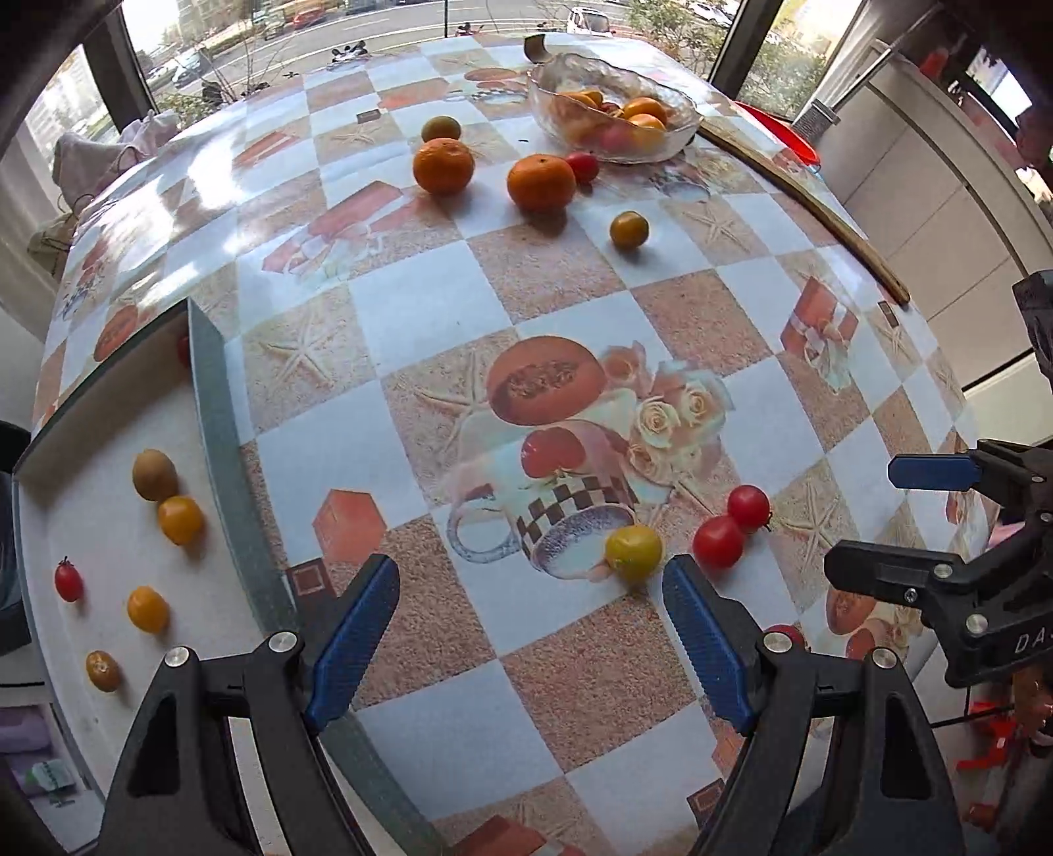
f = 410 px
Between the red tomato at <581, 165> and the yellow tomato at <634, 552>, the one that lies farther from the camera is the red tomato.
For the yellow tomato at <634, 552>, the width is 22 mm.
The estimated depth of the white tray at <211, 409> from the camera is 131 mm.
